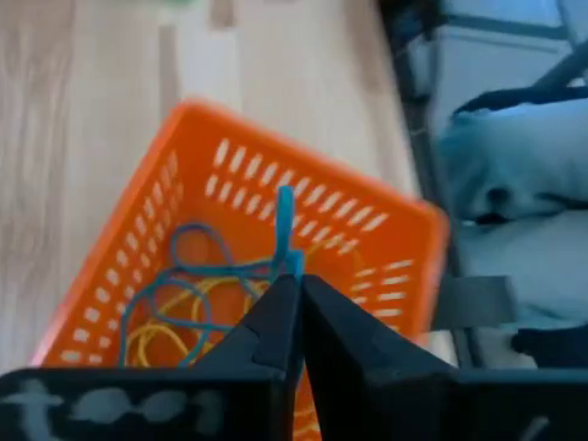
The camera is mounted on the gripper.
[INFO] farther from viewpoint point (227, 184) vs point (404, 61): point (404, 61)
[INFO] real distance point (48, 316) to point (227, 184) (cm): 9.4
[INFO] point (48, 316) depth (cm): 15.8
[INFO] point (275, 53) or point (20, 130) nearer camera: point (20, 130)
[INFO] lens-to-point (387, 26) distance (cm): 26.8
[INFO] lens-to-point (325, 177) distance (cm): 15.5
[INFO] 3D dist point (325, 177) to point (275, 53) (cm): 11.8
